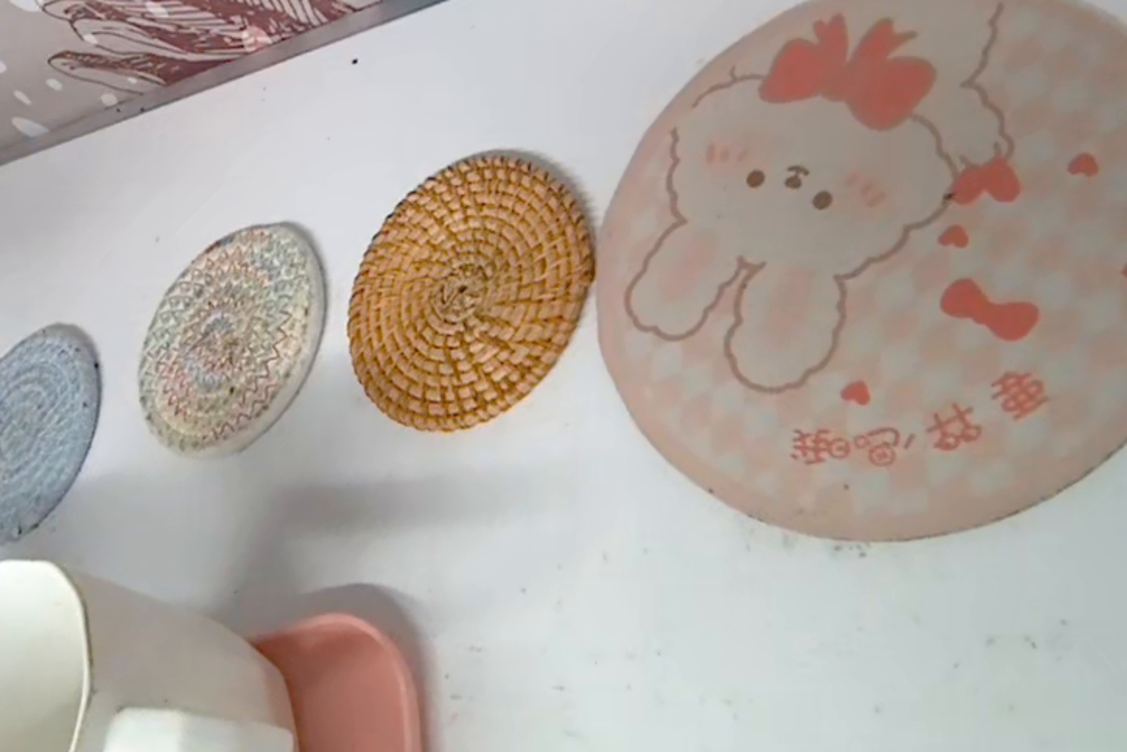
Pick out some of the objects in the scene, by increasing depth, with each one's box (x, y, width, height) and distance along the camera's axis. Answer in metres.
wooden coaster: [347, 154, 248, 277], 0.403 m
multicolored woven coaster: [137, 224, 190, 232], 0.466 m

